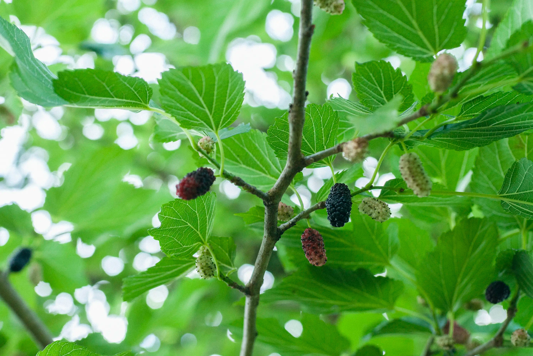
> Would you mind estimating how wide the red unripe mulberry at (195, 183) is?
It's about 12 mm across.
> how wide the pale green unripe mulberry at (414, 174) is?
About 11 mm.
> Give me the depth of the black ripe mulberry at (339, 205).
It's about 302 mm away.
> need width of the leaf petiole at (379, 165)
It's about 2 mm across.
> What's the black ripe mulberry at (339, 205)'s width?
roughly 13 mm
